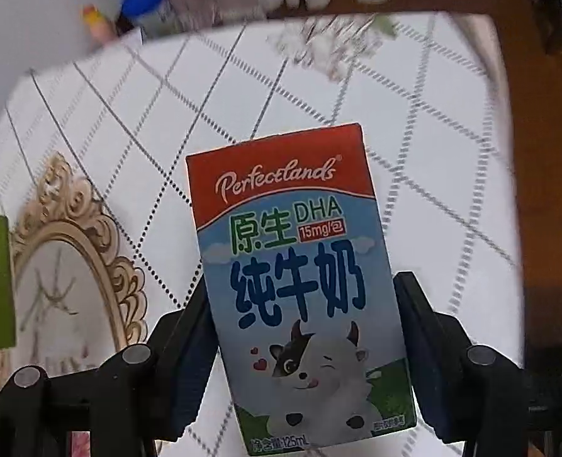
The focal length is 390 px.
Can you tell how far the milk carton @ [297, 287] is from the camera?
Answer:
Looks like 0.094 meters.
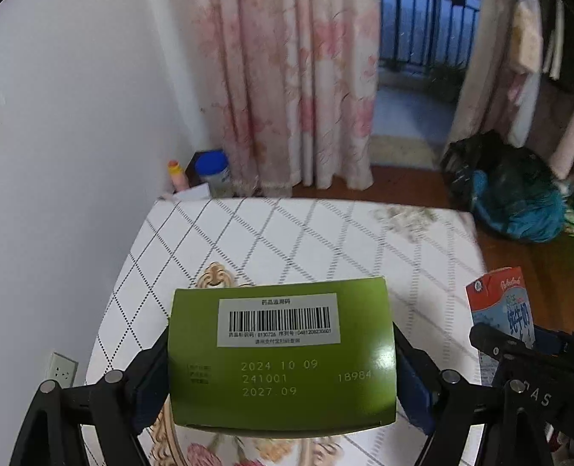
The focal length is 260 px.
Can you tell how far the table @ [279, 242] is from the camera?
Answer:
Looks like 0.371 meters.
